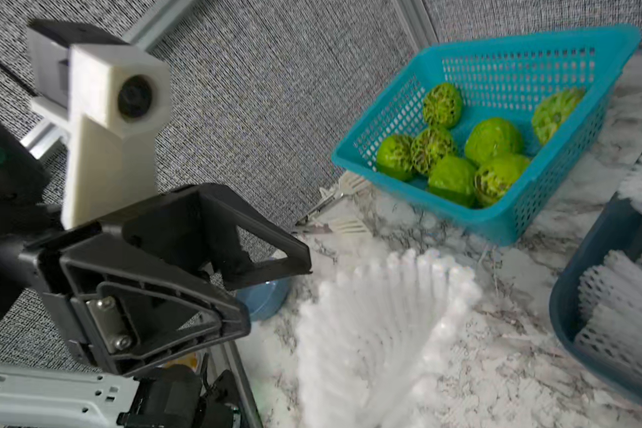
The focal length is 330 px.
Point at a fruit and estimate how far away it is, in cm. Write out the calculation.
Position in the image: (444, 100)
Edge pixels: (424, 101), (462, 108)
Apparent span = √((462 − 424)² + (108 − 101)²) = 39 px
True span ≈ 6.5 cm
Depth = focal length × true span ÷ apparent span = 330 × 6.5 ÷ 39 = 55.0 cm
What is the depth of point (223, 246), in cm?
20.7
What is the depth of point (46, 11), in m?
0.49
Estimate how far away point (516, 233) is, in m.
0.40
